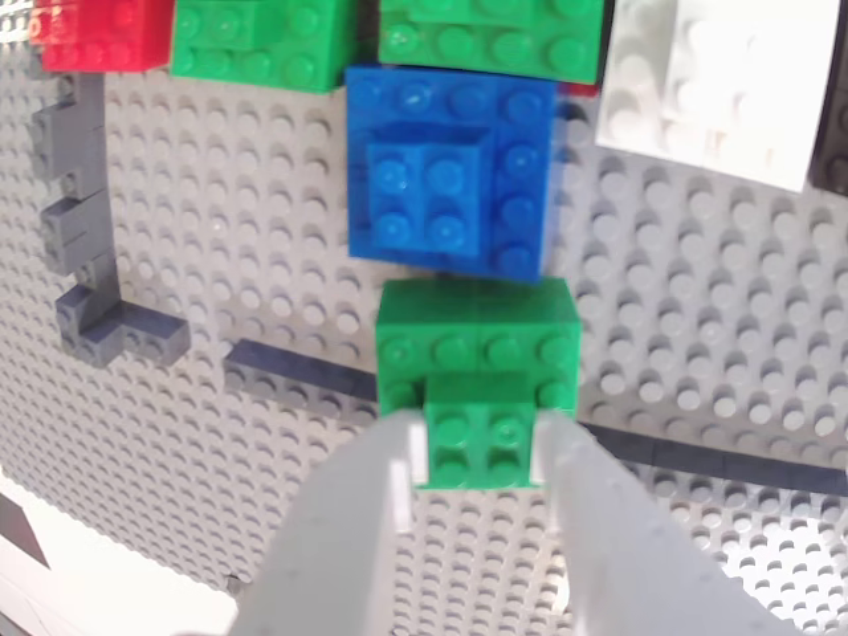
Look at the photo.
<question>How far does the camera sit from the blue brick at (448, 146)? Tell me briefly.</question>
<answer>It's roughly 10 cm from the lens.</answer>
